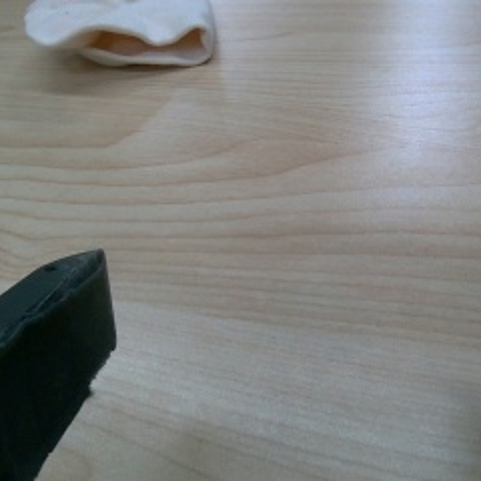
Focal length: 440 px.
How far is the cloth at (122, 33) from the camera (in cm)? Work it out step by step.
Actual span ~ 9.2 cm
Endpoints: (27, 33), (213, 33)
Span in the image = 213 - 27 = 186 px
Depth = focal length * actual span / span in the image = 440 * 9.2 / 186 = 21.8 cm
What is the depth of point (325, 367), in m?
0.12
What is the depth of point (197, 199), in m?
0.17
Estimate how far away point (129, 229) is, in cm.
15.8
